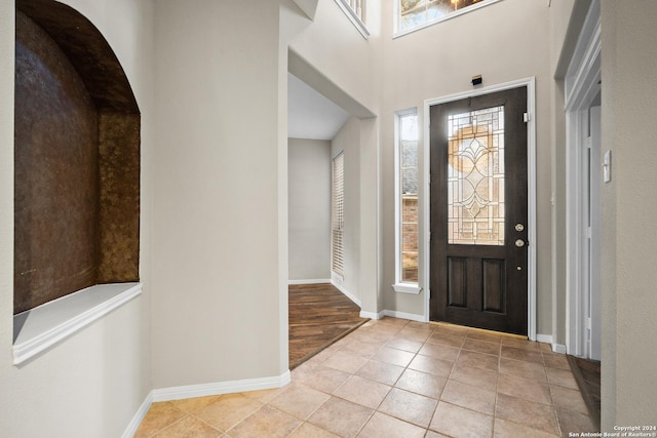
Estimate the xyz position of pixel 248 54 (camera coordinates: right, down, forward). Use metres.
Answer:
(-0.54, -1.12, 2.02)

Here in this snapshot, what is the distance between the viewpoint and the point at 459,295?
3.16 m

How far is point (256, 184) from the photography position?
6.70ft

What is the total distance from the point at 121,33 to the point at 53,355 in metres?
1.48

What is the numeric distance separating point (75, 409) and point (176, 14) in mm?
2155

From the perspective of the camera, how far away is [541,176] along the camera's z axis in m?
2.76

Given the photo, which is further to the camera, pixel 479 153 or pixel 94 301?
pixel 479 153

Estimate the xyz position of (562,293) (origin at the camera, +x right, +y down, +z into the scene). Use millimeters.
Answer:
(2026, 650, 2576)

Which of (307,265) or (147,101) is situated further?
(307,265)

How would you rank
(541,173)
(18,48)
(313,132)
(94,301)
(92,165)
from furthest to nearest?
(313,132)
(541,173)
(92,165)
(94,301)
(18,48)

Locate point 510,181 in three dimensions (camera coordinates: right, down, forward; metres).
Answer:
(1.78, -0.37, 2.90)

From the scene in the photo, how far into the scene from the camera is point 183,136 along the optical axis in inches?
74.6

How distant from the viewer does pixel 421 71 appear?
132 inches

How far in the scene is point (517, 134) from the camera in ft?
9.41

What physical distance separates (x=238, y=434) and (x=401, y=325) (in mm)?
2102

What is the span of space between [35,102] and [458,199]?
3241 millimetres

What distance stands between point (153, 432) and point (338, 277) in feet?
12.5

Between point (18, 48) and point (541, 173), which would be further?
point (541, 173)

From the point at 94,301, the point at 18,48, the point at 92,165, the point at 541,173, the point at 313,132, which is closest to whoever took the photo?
the point at 18,48

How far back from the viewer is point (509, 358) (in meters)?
2.44

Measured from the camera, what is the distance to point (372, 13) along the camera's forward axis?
3.45m

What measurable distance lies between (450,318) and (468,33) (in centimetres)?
302

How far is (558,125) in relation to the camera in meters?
2.59
